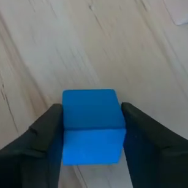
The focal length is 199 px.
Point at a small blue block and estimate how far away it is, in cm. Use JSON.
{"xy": [90, 125], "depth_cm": 9.1}
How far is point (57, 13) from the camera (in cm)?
12.2
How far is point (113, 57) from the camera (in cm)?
12.2
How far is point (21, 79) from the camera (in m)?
0.114
